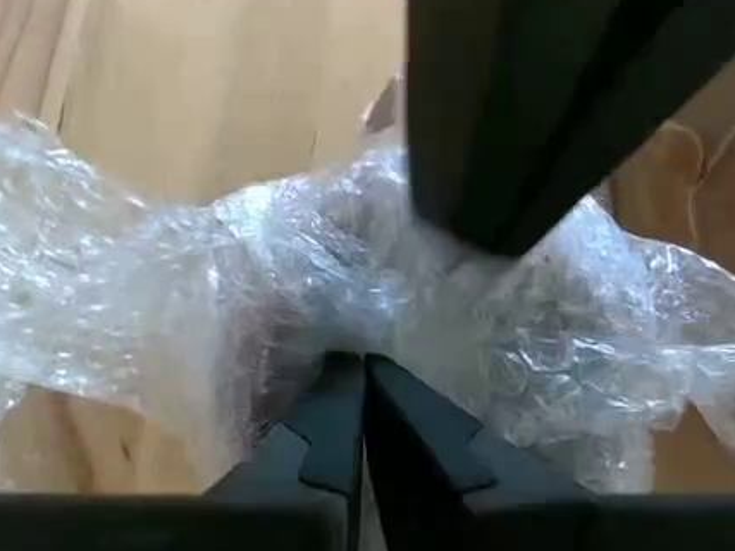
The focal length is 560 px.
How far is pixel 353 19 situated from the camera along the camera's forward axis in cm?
21.5

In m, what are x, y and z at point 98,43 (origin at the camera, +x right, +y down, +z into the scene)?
(-0.088, -0.076, 0.178)

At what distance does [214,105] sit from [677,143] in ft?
0.617

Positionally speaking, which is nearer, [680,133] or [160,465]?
[160,465]

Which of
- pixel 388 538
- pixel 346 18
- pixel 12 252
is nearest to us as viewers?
pixel 388 538

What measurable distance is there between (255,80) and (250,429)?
0.136m

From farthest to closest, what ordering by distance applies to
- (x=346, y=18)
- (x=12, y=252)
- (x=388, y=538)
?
(x=346, y=18), (x=12, y=252), (x=388, y=538)

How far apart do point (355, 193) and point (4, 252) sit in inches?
3.51

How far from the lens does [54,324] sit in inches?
4.74

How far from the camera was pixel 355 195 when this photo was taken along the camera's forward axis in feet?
0.331

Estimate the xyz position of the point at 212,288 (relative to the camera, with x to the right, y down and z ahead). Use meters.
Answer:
(-0.030, 0.002, 0.105)

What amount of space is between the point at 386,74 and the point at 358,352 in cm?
14.6

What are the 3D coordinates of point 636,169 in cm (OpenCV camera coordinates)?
(11.1, -4.4, 24.2)

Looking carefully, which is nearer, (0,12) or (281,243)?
(281,243)

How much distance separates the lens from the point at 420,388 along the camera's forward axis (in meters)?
0.087

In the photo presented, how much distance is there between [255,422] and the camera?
102 millimetres

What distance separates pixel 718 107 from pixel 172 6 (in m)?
0.211

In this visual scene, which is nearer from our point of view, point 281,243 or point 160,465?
point 281,243

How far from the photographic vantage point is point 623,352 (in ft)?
0.343

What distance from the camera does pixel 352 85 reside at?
209mm

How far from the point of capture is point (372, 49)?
216mm

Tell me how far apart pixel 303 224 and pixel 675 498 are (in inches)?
3.01

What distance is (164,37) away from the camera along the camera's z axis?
0.187 m
